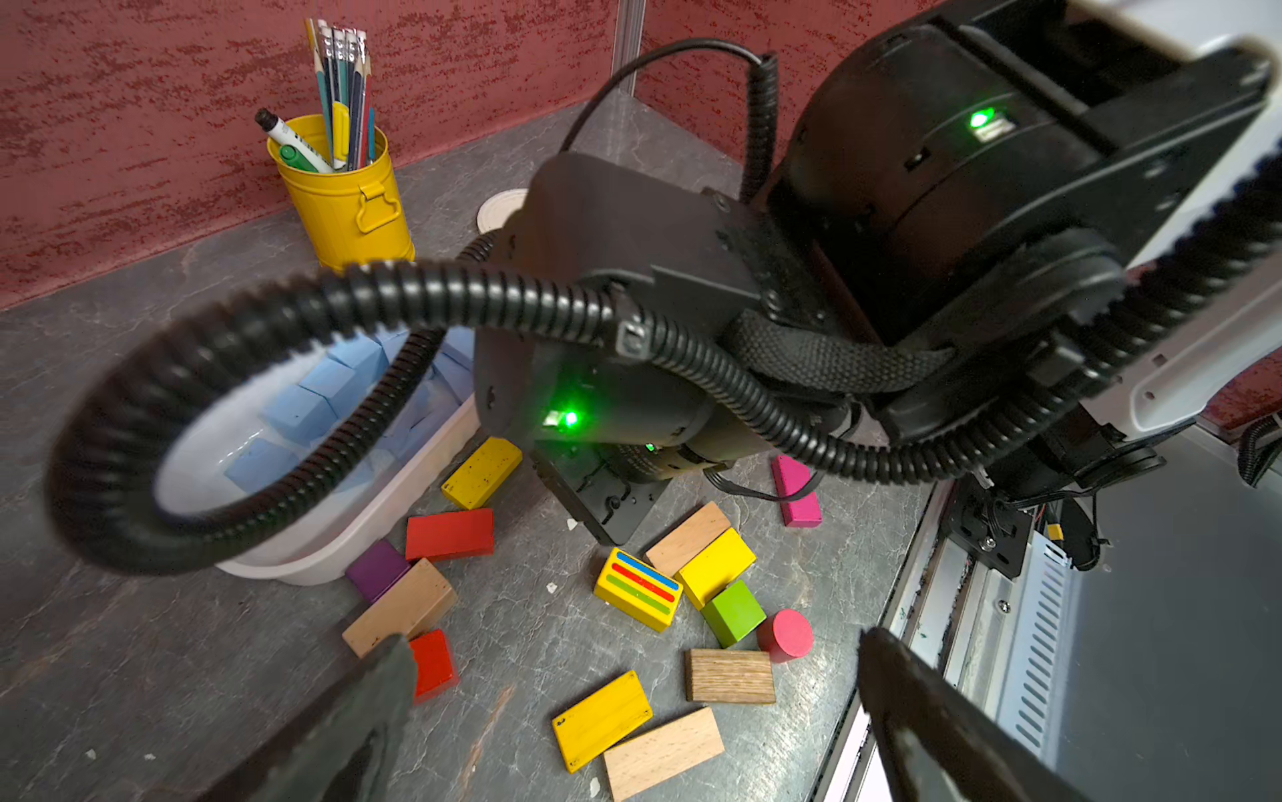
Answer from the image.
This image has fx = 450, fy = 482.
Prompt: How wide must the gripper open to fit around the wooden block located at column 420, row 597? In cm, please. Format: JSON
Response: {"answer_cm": 3.3}

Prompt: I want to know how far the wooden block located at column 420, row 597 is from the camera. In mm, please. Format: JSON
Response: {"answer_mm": 292}

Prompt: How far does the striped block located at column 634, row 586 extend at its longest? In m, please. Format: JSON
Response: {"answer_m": 0.057}

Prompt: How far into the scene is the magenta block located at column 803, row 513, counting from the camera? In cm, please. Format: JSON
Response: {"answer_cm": 39.0}

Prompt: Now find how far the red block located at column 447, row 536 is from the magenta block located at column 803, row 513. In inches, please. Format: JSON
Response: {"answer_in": 11.4}

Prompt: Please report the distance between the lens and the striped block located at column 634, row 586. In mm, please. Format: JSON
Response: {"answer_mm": 319}

